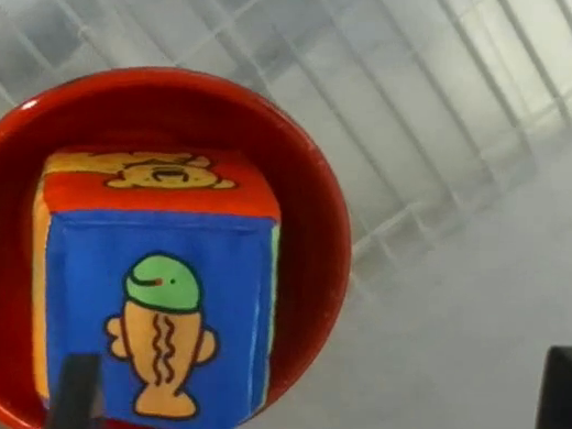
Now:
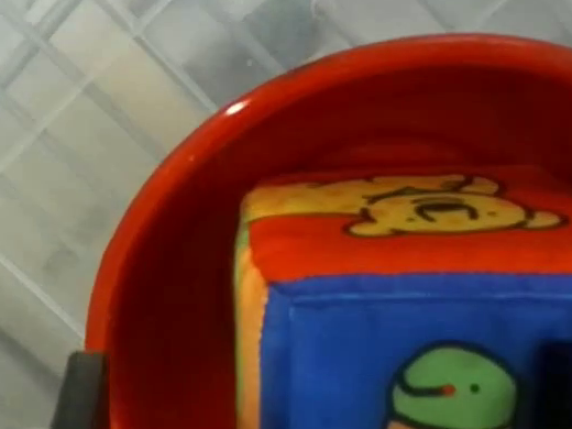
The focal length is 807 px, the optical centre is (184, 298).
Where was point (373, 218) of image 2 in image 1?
[124, 177]
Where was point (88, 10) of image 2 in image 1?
out of view
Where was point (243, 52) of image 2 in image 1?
[32, 61]
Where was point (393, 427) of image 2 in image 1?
[128, 305]
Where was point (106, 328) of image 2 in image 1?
out of view
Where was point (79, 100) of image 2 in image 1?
out of view
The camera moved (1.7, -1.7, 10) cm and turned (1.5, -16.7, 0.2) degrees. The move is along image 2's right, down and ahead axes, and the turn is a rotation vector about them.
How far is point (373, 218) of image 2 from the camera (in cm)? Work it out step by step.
Same point in image 1: (124, 177)
Lens distortion: small
Corrected for the turn = (124, 177) rotated by (-1.5, 16.7, -0.2) degrees = (362, 196)
Shift in y = 196 - 218 = -22 px
Pixels from centre = 196 - 298 = -102 px
Depth = (focal length * move down - pixels from centre * move ahead) / shift = (807 * (-1.7) - (-102) * 10) / (-22) = (-1371.9 - (-1020)) / (-22) = -351.9 / (-22) = 16.0 cm
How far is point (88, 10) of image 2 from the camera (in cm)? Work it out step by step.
Same point in image 1: out of view, so can't triangulate
Depth by eye: about 21.8 cm
